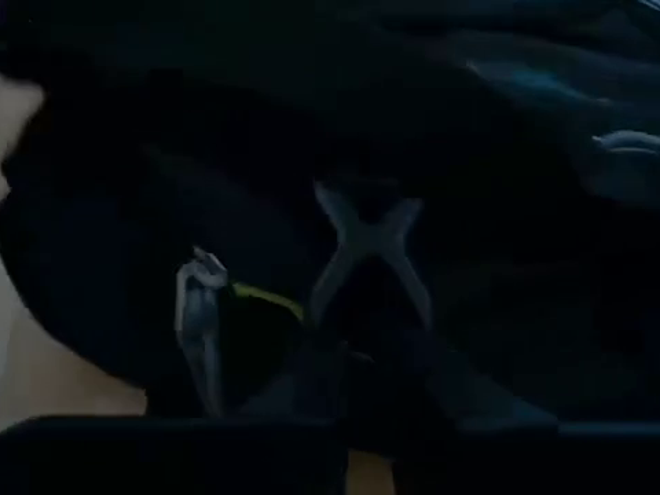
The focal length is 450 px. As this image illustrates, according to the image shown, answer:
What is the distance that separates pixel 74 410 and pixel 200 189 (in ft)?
0.40

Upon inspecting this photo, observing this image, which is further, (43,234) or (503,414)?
(43,234)

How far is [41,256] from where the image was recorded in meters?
0.18

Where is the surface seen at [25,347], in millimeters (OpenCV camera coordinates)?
(-154, 51, 220)

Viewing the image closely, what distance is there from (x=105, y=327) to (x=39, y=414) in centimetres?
5.8

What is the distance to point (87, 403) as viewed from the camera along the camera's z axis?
7.99 inches

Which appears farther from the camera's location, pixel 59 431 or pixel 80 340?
pixel 80 340

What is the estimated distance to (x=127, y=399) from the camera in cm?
20.5

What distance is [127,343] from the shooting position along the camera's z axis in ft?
0.61

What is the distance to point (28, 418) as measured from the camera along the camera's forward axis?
0.647 feet

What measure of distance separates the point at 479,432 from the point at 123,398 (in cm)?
19.9

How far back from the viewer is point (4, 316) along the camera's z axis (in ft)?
0.76

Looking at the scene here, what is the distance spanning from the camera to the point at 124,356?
0.19 metres

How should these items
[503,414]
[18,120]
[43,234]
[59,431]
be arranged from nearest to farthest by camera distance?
[59,431] → [503,414] → [43,234] → [18,120]

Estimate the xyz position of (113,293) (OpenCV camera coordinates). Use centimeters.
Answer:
(-9.2, 2.0, 18.6)

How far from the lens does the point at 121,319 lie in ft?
0.61

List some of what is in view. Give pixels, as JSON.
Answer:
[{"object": "yellow-green tag", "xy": [267, 296]}]
